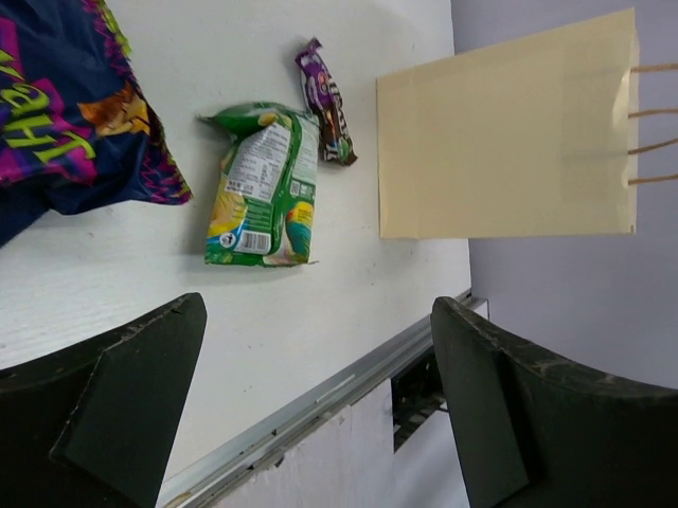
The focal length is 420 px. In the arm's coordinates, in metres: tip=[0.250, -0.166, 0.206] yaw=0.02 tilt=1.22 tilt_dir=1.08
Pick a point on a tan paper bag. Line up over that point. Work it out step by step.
Tan paper bag: pixel (506, 138)
Where the gripper would land: (85, 296)
Offset right in the picture ~ 0.329 m
Offset up in the picture ~ 0.162 m
Picture right, in the arm's axes = (cos(yaw), sin(yaw)) = (cos(0.02), sin(0.02)) = (1.000, 0.020)
Picture up, in the arm's axes = (-sin(yaw), cos(yaw)) = (-0.020, 1.000)
Move = offset right * picture right + offset up * picture up = 0.329 * (1.000, 0.020) + 0.162 * (-0.020, 1.000) = (0.326, 0.169) m
Goal = tip + move = (0.250, -0.166) + (0.326, 0.169) = (0.576, 0.003) m
Length of the move = sqrt(0.326**2 + 0.169**2) = 0.367 m
Lined up before the move (within 0.02 m)? 0.367 >= 0.02, so no
